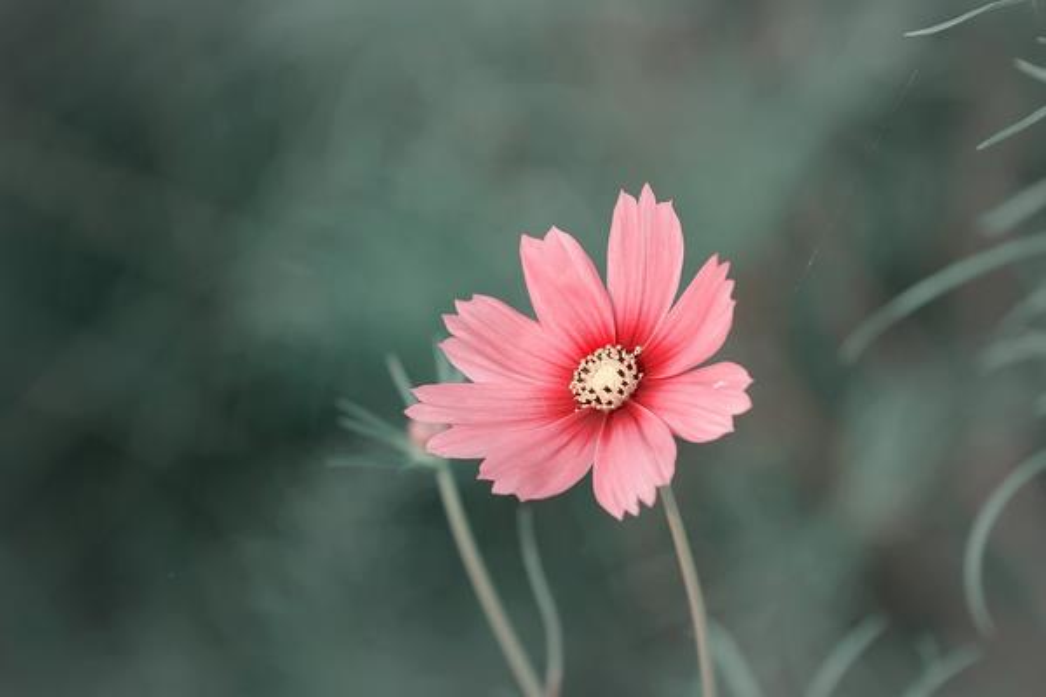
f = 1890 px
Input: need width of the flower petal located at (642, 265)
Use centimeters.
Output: 1.3 centimeters
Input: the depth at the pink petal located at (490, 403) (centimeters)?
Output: 33.8 centimeters
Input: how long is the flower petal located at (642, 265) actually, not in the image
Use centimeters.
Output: 2.8 centimeters
